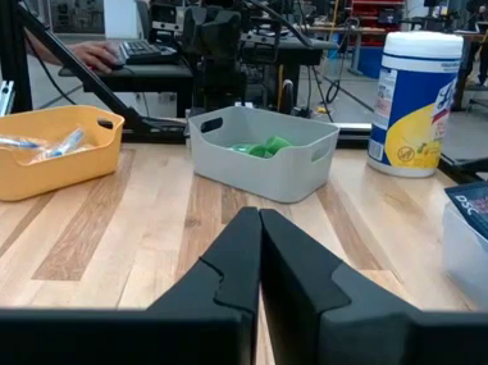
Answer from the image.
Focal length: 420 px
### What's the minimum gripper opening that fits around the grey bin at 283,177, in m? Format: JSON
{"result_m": 0.203}

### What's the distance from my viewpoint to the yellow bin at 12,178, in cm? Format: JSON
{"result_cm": 50.8}

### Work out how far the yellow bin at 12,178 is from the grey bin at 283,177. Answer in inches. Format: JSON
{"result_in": 13.4}

